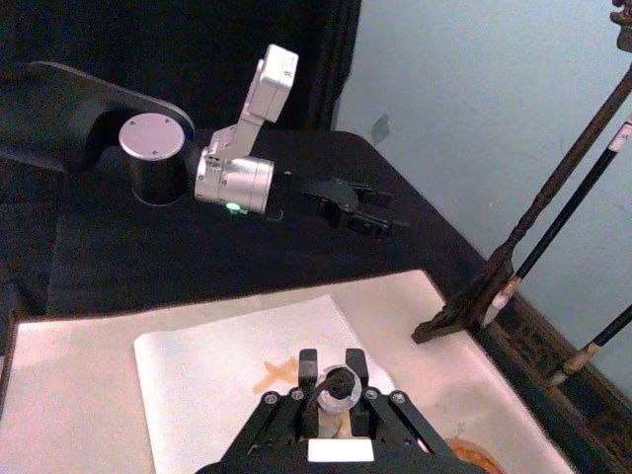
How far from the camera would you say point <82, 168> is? Maybe 37.6 centimetres.
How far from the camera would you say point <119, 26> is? Maybe 69.0 centimetres.
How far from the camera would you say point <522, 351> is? Maybe 39.3 centimetres.
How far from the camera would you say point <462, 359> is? Maybe 45.1 centimetres.
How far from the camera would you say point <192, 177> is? Maybe 38.2 centimetres.
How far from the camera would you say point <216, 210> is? Maybe 58.3 centimetres.
